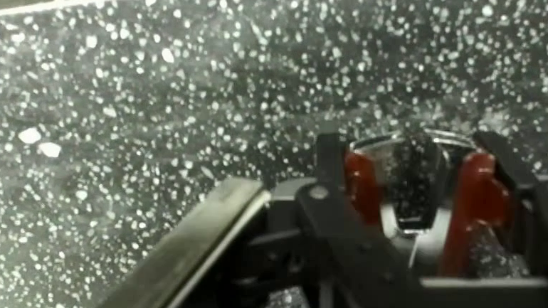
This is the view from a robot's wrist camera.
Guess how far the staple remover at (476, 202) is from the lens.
14.3 centimetres
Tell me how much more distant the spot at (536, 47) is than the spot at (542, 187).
2.6 centimetres
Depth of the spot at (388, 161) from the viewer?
16.7 centimetres
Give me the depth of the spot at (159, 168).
17.3 centimetres
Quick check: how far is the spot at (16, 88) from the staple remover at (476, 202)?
13.9 centimetres
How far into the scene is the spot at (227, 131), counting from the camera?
16.7 centimetres
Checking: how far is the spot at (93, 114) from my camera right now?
16.6 centimetres
